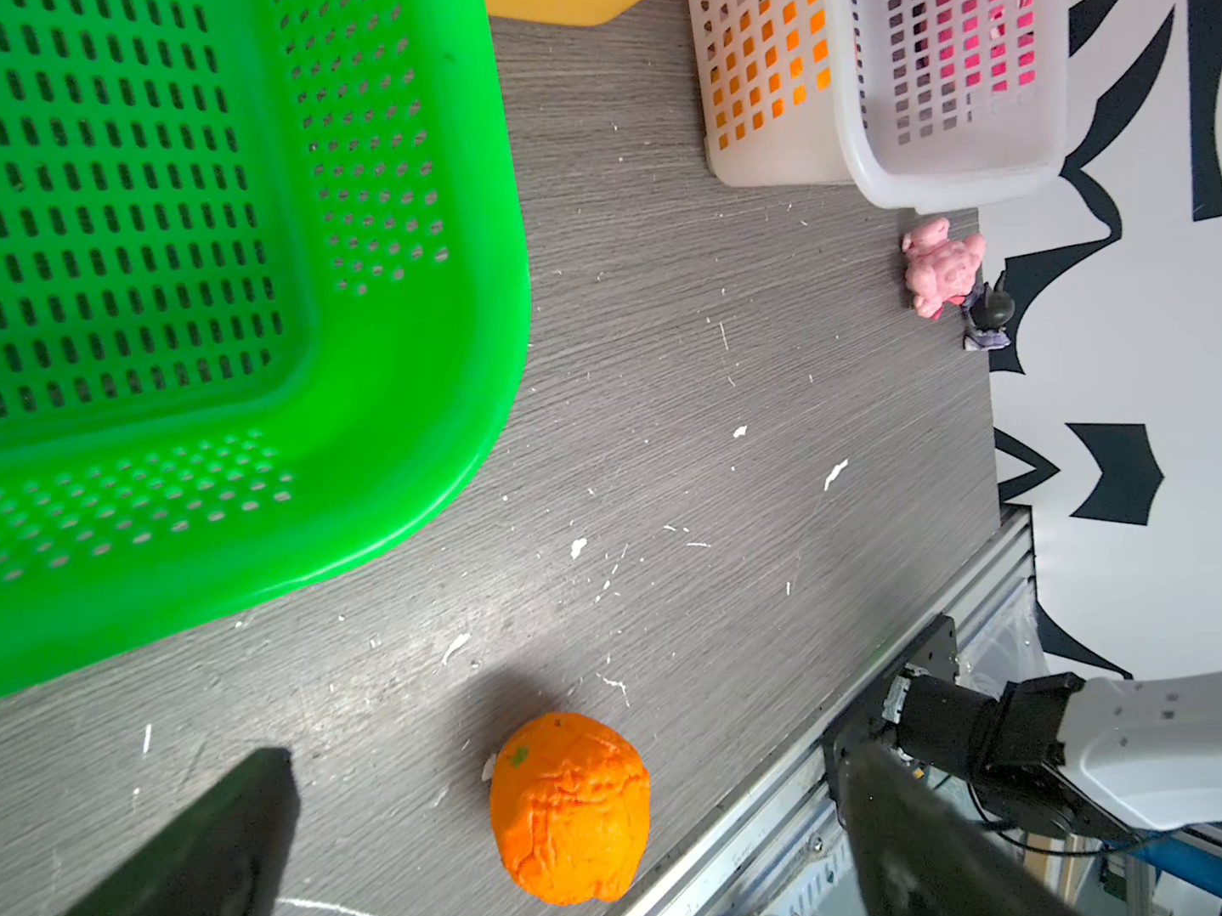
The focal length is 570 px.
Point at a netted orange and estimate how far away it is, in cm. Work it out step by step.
Pixel: (571, 775)
Endpoints: (490, 808), (649, 811)
Apparent span = sqrt((649 - 490)**2 + (811 - 808)**2) = 159 px
Real span ~ 6.6 cm
Depth = focal length * real span / apparent span = 570 * 6.6 / 159 = 23.7 cm
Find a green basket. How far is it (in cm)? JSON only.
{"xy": [129, 265], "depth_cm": 18.1}
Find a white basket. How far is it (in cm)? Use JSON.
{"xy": [906, 95], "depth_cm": 40.7}
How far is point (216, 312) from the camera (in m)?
0.19
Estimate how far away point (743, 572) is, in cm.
36.6
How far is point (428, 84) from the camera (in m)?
0.15
